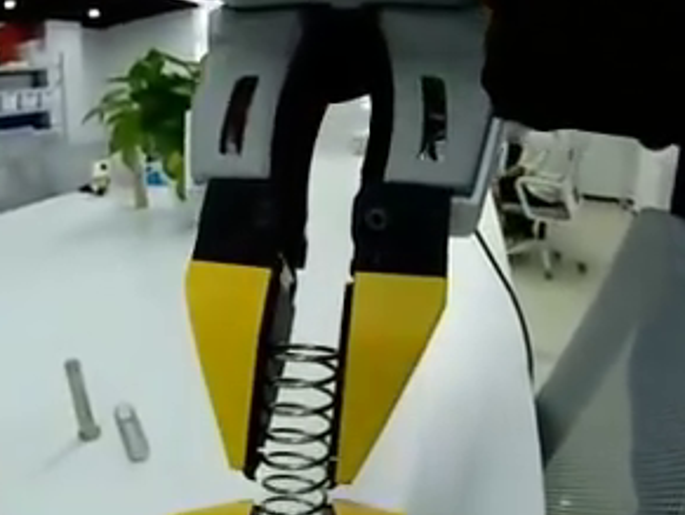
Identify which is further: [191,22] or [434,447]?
[191,22]

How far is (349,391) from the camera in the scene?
0.099 meters

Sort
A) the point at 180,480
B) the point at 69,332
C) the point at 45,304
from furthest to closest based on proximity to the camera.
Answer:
the point at 45,304 → the point at 69,332 → the point at 180,480

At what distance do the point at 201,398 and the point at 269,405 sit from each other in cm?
27.3

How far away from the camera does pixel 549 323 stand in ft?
8.001

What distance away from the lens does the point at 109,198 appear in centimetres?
121.8

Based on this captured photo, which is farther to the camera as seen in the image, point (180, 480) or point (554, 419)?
point (554, 419)

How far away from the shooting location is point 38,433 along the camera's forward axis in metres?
0.291

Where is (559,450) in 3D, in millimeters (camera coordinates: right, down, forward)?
(152, 131, 302)

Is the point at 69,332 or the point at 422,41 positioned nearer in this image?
the point at 422,41

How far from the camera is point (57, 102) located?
558.1cm

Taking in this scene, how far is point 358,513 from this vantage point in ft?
0.318

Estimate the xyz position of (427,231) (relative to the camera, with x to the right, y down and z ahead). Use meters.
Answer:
(0.019, -0.006, 0.111)

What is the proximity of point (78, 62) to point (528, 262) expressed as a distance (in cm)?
622.4

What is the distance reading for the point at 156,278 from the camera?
61.2 cm

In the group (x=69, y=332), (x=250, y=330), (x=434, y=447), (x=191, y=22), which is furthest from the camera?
(x=191, y=22)

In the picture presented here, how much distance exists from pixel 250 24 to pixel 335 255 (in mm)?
577

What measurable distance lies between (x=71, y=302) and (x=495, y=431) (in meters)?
0.484

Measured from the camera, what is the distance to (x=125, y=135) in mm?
847

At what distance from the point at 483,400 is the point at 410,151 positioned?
0.938 ft

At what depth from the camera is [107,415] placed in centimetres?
32.1

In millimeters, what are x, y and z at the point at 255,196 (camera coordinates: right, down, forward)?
(-21, -15, 117)

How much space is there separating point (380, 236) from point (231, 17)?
0.083 metres
